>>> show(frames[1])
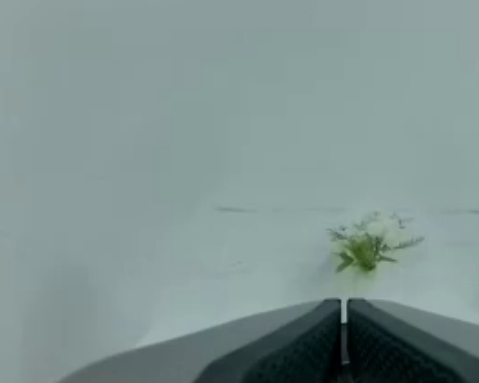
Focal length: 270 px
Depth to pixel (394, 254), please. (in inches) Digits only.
23.7
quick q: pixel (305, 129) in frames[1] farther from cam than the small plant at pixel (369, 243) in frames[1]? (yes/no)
Yes
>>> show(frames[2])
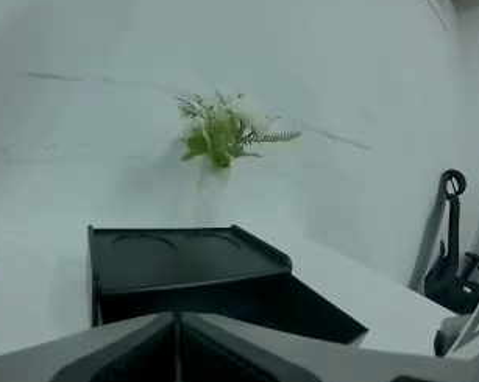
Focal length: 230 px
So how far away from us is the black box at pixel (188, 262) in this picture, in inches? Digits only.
9.4
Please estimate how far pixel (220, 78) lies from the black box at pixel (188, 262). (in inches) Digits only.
14.7
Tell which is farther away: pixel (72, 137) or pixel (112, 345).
pixel (72, 137)
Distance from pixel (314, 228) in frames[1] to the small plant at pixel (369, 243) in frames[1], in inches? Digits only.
6.1
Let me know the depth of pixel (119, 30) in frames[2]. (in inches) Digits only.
13.0
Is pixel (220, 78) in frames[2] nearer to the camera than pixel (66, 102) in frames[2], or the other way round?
pixel (66, 102) in frames[2]
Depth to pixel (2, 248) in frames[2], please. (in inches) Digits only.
9.3
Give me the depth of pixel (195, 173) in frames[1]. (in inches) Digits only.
25.8
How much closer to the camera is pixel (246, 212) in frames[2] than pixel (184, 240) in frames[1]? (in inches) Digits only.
3.6
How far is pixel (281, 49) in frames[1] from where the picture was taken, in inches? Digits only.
26.0
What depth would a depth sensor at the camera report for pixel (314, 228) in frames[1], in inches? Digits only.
24.6
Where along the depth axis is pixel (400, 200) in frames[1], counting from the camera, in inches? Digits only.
24.0
